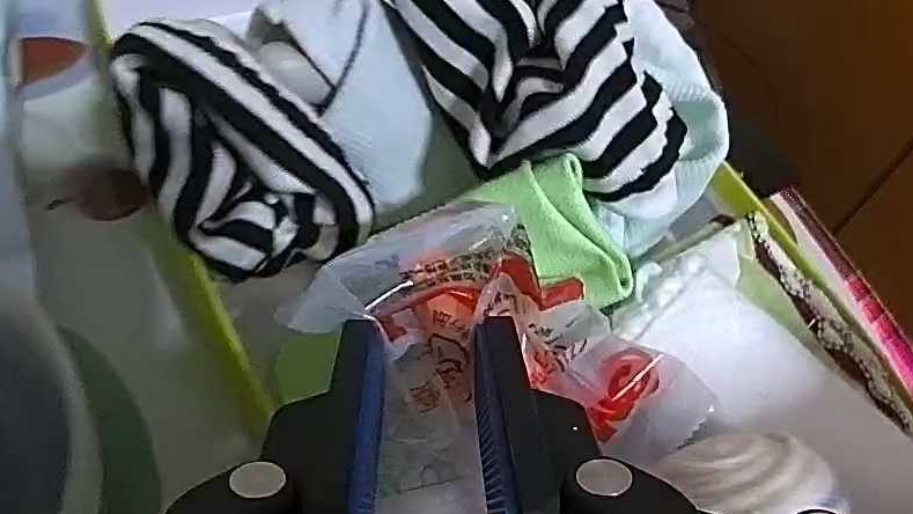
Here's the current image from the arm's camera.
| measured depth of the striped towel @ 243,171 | 6 inches |
